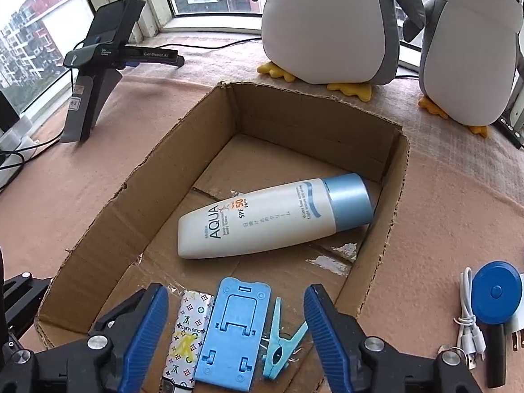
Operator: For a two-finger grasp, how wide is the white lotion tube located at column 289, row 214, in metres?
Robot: 0.043 m.
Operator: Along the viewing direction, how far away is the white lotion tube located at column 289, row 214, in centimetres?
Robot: 18.2 cm.
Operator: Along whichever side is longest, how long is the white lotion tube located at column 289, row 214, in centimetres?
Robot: 14.0 cm.
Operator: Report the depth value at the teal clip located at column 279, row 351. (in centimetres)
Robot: 15.8 cm.
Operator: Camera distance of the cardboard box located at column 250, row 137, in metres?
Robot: 0.266 m.
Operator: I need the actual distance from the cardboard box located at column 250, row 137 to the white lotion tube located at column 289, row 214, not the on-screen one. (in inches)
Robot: 4.6 in.
